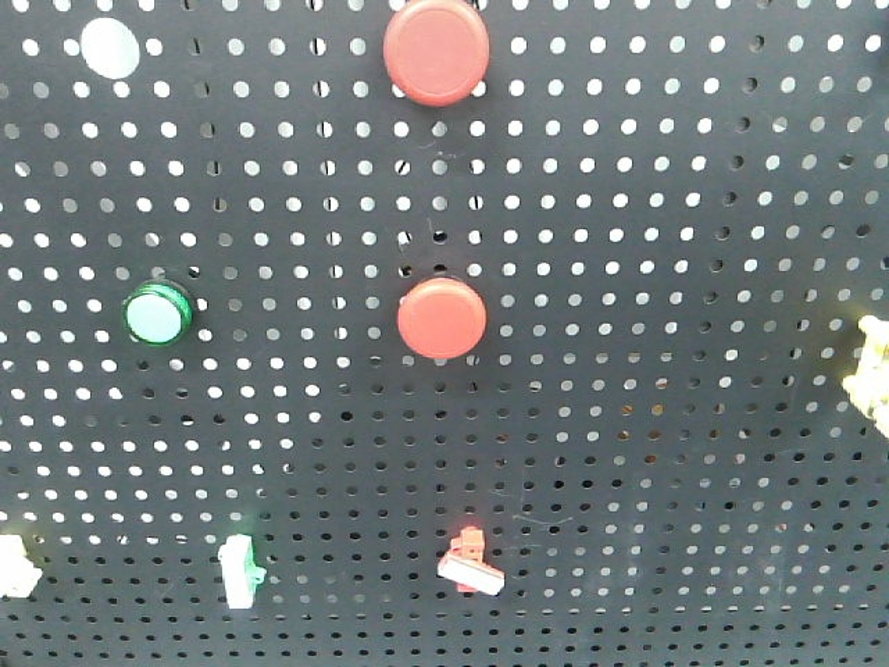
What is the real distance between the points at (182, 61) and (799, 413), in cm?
33.5
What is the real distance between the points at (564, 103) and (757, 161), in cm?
8.9
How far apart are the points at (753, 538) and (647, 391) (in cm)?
12.3
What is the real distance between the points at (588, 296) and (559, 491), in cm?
11.6
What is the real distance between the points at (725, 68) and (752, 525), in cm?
24.9
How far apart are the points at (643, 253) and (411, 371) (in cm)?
12.3
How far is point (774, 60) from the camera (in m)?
0.277
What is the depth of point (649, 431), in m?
0.357
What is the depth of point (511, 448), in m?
0.357
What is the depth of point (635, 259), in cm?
31.1
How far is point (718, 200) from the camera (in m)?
0.303
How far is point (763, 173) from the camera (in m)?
0.297
